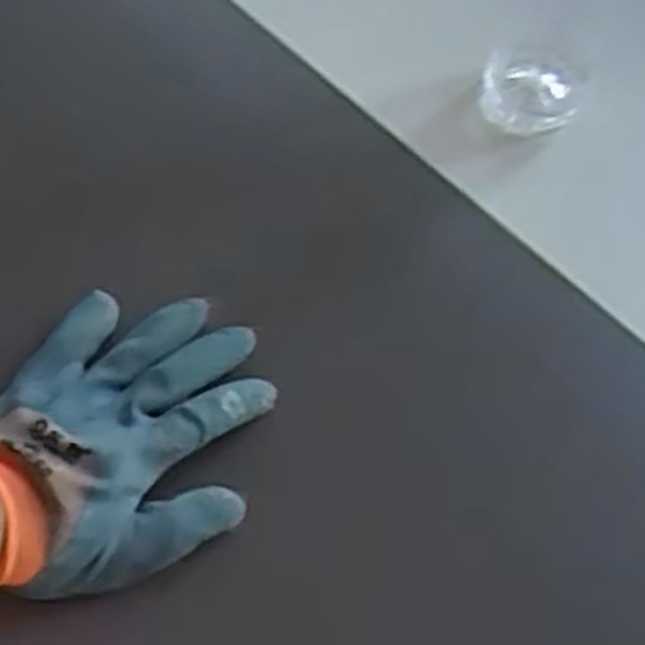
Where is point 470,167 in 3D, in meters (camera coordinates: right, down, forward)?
(0.098, -0.102, 0.676)

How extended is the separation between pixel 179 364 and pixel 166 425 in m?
0.04

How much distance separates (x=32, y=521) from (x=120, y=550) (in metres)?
0.04

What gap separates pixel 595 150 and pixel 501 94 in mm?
74

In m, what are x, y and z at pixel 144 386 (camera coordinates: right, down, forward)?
(-0.090, 0.032, 0.525)

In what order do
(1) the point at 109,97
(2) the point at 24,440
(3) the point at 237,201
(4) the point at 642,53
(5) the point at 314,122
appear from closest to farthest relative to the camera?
(2) the point at 24,440 < (4) the point at 642,53 < (5) the point at 314,122 < (3) the point at 237,201 < (1) the point at 109,97

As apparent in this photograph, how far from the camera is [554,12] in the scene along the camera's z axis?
63.3 cm

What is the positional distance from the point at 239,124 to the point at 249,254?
0.11 m

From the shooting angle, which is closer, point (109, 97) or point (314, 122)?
point (314, 122)

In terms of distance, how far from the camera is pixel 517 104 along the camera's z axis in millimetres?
664

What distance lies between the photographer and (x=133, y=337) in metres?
0.55

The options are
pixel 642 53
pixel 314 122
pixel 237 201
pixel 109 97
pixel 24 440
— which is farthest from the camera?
pixel 109 97

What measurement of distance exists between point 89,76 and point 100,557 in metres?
0.58

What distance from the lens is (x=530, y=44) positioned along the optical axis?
26.43 inches

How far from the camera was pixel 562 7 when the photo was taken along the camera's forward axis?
0.63 meters

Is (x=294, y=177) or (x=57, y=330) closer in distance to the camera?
(x=57, y=330)

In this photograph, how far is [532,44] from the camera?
0.67m

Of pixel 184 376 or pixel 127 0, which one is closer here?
pixel 184 376

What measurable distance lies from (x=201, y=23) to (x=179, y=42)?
41 millimetres

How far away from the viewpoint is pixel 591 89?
25.60 inches

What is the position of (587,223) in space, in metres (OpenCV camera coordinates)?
(0.183, -0.069, 0.709)

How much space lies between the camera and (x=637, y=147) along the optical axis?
680 millimetres

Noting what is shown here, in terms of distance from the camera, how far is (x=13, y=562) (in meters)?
0.48
